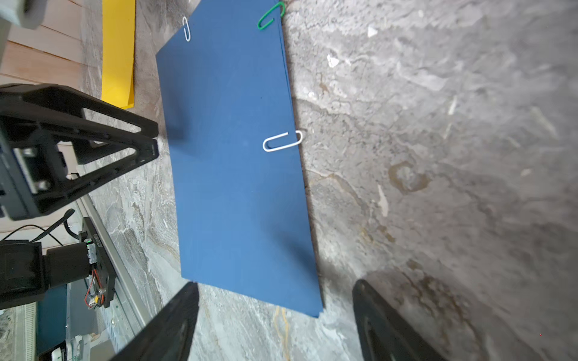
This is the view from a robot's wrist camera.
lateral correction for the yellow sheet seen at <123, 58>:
221 mm left
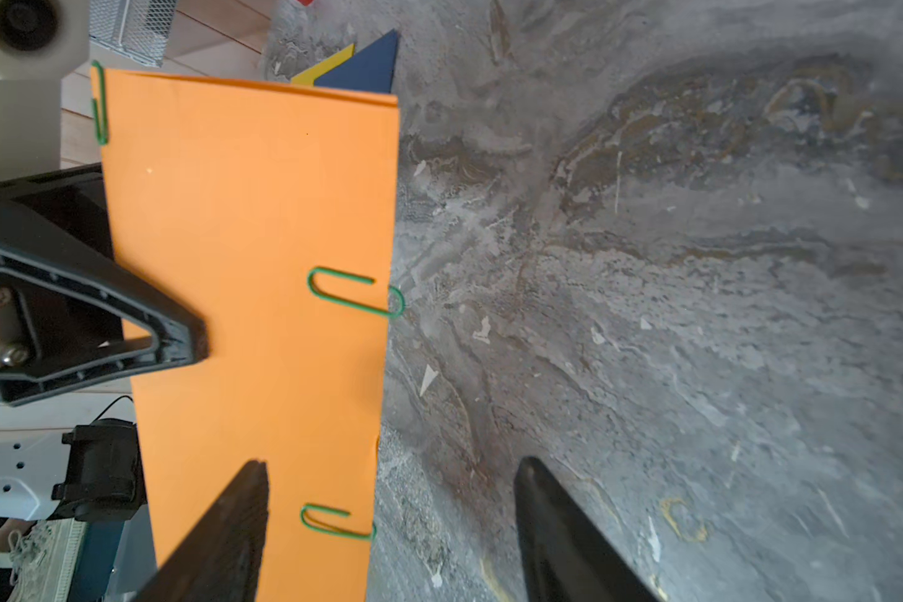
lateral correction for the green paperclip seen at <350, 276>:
13 mm left
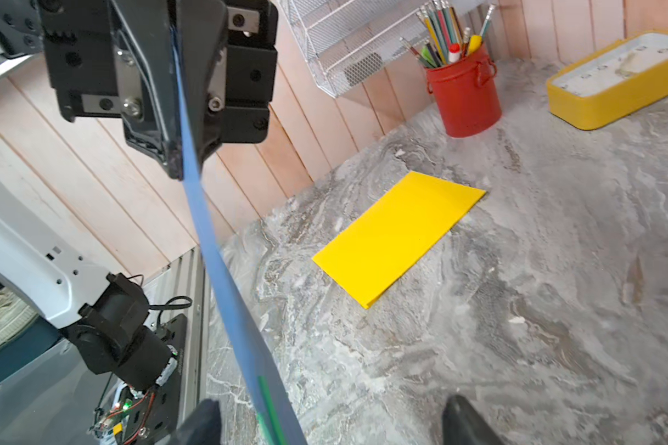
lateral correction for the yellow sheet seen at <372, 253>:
46 mm right
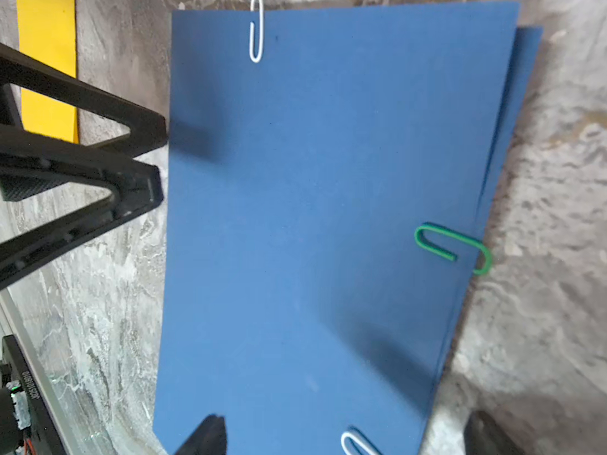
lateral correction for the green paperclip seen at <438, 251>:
23 mm right
